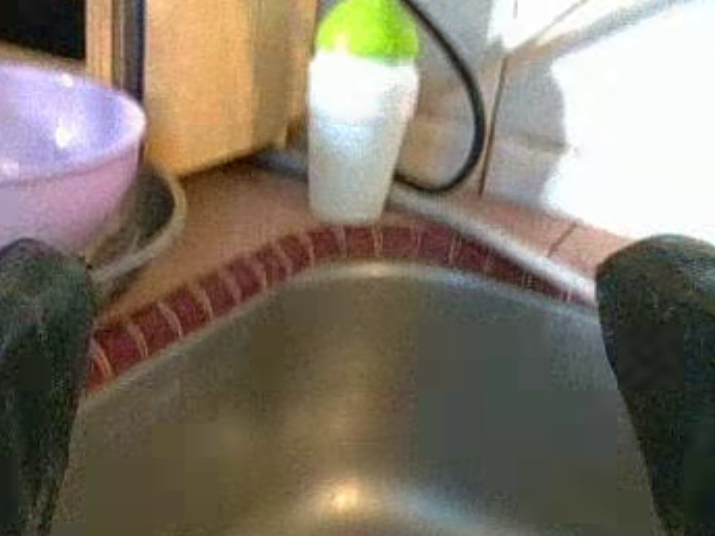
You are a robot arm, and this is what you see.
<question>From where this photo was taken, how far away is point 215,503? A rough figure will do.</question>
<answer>It's 36 cm away.</answer>
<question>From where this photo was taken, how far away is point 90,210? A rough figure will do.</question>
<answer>It's 27 cm away.</answer>
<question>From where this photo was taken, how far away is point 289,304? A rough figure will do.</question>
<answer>It's 37 cm away.</answer>
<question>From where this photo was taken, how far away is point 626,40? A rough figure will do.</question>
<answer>It's 41 cm away.</answer>
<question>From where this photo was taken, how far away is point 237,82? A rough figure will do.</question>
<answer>It's 39 cm away.</answer>
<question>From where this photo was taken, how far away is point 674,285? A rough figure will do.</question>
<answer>It's 9 cm away.</answer>
